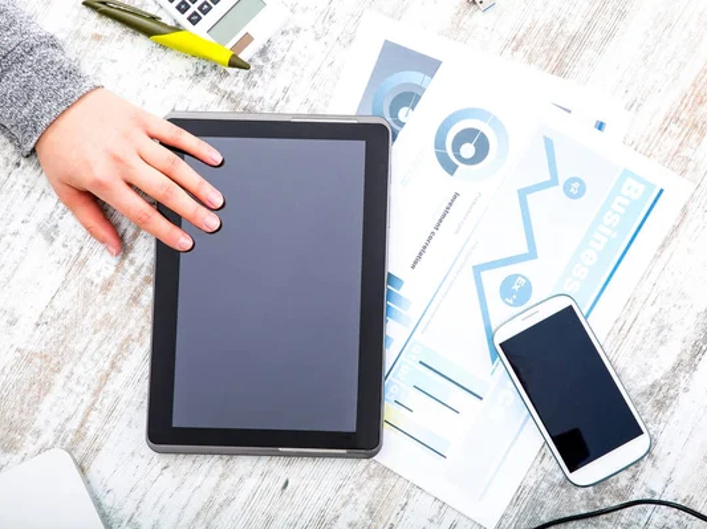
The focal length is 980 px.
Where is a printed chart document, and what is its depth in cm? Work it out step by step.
Pixel: (418, 61)
Endpoints: (346, 61), (628, 114)
Size in the image = sqrt((628 - 346)^2 + (114 - 61)^2) = 287 px
Actual size: about 21.6 cm
Distance = focal length * actual size / size in the image = 980 * 21.6 / 287 = 73.8 cm
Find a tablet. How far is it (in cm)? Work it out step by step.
Pixel: (277, 293)
Endpoints: (248, 452), (309, 118)
Size in the image = sqrt((309 - 248)^2 + (452 - 118)^2) = 340 px
Actual size: about 24.4 cm
Distance = focal length * actual size / size in the image = 980 * 24.4 / 340 = 70.3 cm
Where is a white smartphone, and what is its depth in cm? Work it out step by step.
Pixel: (572, 391)
Endpoints: (527, 310), (617, 472)
Size in the image = sqrt((617 - 527)^2 + (472 - 310)^2) = 185 px
Actual size: about 13.6 cm
Distance = focal length * actual size / size in the image = 980 * 13.6 / 185 = 72.0 cm
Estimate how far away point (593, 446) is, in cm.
71.4
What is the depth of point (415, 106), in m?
0.74
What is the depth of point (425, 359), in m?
0.73
